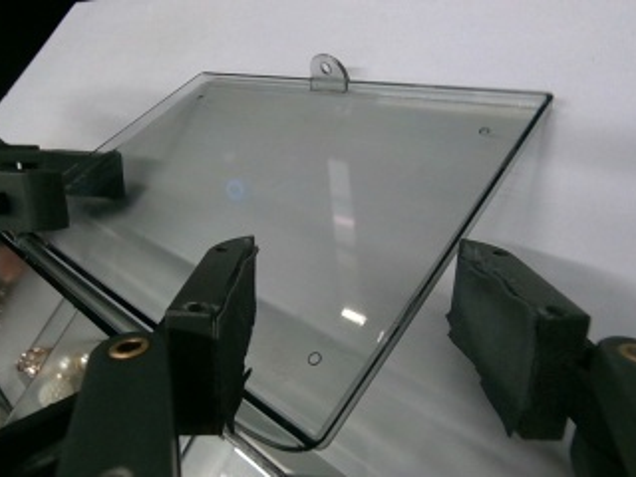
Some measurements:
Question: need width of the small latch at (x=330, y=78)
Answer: 0.6 inches

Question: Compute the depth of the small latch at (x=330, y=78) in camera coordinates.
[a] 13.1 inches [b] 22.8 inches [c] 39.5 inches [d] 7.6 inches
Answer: d

